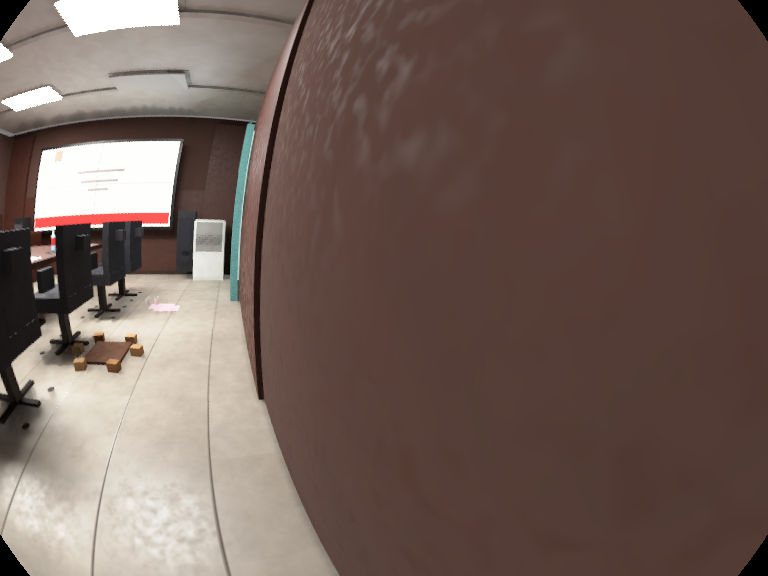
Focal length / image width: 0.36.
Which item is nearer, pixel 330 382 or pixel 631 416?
pixel 631 416

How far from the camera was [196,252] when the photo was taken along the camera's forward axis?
4270mm

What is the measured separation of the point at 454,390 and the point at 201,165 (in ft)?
20.415

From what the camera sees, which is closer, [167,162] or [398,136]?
[398,136]

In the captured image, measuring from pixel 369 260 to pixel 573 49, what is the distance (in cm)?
32.5

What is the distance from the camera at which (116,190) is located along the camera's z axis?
129.15 inches

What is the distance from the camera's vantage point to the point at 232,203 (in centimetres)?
490.3

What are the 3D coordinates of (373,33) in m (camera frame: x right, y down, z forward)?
(-0.020, -0.480, 0.361)

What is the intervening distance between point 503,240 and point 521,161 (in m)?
0.062

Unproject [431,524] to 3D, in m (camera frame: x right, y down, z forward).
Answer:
(0.057, 0.283, 0.240)

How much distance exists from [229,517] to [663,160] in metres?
1.441

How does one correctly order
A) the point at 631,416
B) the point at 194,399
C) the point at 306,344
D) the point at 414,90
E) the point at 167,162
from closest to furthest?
1. the point at 631,416
2. the point at 414,90
3. the point at 306,344
4. the point at 194,399
5. the point at 167,162

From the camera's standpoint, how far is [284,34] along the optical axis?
202.0 cm

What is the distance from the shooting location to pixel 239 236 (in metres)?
3.659

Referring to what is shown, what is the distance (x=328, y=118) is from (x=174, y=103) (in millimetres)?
5598

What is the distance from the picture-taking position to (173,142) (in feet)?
12.159

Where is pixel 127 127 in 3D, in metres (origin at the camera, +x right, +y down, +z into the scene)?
(-5.320, -3.329, 3.195)

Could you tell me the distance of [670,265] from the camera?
8.8cm

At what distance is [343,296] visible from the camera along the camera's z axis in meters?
0.434

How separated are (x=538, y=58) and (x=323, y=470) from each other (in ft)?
2.697

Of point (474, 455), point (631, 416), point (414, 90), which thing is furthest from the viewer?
point (414, 90)

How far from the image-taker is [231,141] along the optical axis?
4526mm
